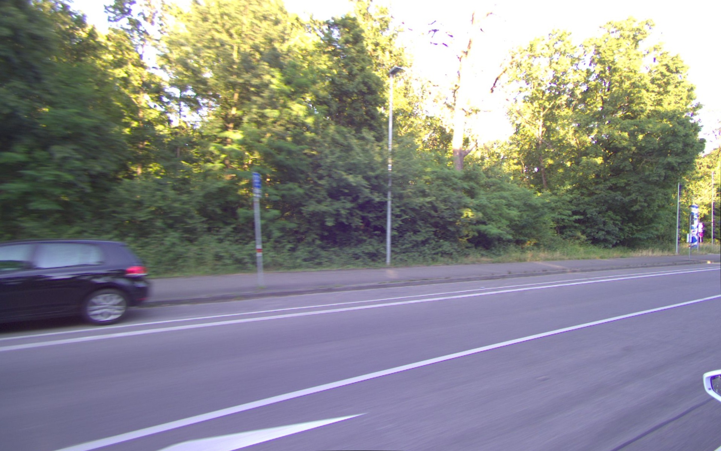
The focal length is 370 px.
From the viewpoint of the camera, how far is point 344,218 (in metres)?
16.6

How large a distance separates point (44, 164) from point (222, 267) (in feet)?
20.6

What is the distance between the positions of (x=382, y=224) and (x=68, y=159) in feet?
39.3

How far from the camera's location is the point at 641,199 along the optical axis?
3021 centimetres

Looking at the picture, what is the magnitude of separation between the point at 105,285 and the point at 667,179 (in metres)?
40.2

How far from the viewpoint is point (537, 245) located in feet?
82.2

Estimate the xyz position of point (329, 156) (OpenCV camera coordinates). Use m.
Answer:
(-1.43, -2.86, 15.43)

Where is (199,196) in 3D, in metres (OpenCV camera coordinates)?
(-6.26, -1.16, 14.16)

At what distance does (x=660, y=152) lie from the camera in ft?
90.6

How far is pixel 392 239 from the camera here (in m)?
18.8

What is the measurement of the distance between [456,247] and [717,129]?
68.7m

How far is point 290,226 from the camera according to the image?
15.7 m

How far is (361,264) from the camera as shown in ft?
52.6

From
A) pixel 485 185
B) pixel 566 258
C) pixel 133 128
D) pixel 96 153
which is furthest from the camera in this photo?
pixel 485 185

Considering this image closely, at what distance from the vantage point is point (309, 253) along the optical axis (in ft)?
52.5

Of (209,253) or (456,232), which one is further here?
(456,232)

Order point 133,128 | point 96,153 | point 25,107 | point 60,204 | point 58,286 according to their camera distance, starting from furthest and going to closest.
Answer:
1. point 133,128
2. point 96,153
3. point 60,204
4. point 25,107
5. point 58,286

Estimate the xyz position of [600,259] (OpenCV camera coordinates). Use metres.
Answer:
(14.65, 1.87, 22.81)

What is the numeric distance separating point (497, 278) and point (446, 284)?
2.97 meters

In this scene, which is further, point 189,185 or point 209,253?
point 189,185

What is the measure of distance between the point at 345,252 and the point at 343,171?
11.5 ft

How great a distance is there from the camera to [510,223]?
25.8 m

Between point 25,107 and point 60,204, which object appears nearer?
point 25,107
